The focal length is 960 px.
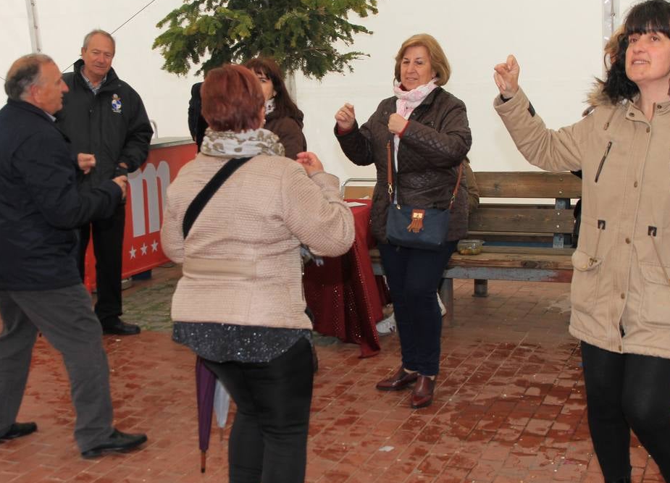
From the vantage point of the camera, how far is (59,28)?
38.1 ft

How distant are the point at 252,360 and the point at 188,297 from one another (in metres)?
0.34

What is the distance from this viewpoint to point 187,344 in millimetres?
3552

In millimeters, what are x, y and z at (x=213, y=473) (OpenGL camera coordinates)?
(-596, -1136, -4707)

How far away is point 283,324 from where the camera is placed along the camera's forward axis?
340 centimetres

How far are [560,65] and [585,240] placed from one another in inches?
235

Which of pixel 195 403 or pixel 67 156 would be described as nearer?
pixel 67 156

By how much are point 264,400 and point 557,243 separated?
4.29 meters

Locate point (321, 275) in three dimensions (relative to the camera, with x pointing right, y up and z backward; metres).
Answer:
(-0.10, -0.24, -6.76)

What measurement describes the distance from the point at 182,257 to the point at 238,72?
0.73 m

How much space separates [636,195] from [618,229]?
140mm

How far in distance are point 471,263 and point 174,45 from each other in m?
2.99

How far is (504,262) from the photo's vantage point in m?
6.66

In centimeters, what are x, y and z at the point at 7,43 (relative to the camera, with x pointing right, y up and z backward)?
(-398, 240, -1192)

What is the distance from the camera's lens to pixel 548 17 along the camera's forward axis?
30.2 ft

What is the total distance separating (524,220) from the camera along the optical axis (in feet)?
23.7

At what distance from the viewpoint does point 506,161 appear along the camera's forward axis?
971 cm

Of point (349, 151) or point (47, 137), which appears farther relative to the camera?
point (349, 151)

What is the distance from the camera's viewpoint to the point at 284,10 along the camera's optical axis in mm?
7907

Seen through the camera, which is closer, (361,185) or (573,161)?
(573,161)

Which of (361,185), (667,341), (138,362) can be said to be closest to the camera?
(667,341)

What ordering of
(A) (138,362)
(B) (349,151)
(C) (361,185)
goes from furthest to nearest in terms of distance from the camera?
1. (C) (361,185)
2. (A) (138,362)
3. (B) (349,151)

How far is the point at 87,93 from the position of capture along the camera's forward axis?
7.15m
